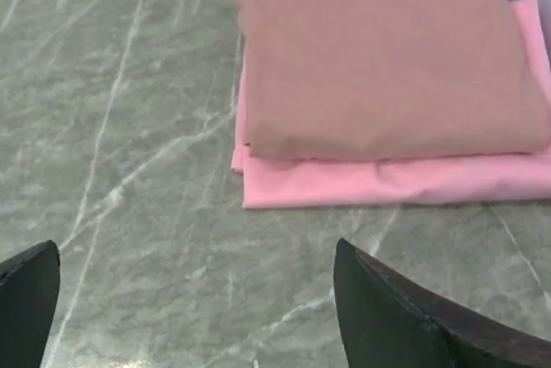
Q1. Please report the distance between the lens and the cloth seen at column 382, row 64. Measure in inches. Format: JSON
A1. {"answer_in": 16.5}

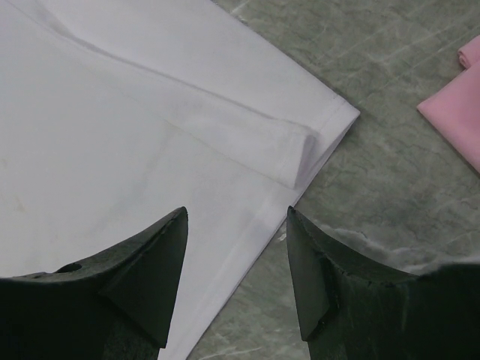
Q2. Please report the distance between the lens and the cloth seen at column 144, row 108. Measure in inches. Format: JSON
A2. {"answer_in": 8.8}

